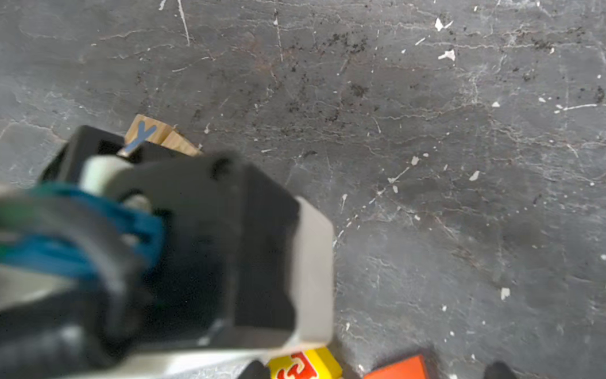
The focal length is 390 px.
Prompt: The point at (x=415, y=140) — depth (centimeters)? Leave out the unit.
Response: 23.1

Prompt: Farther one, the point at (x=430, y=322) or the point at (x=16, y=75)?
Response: point at (x=16, y=75)

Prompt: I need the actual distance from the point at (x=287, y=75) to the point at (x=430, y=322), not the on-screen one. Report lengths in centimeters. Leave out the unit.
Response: 18.3

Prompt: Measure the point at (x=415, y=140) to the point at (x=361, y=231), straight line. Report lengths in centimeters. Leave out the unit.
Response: 6.2

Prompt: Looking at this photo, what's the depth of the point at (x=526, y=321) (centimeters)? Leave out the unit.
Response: 18.1

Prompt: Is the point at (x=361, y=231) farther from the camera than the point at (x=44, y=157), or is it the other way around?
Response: point at (x=44, y=157)

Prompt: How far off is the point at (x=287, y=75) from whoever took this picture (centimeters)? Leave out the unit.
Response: 28.4

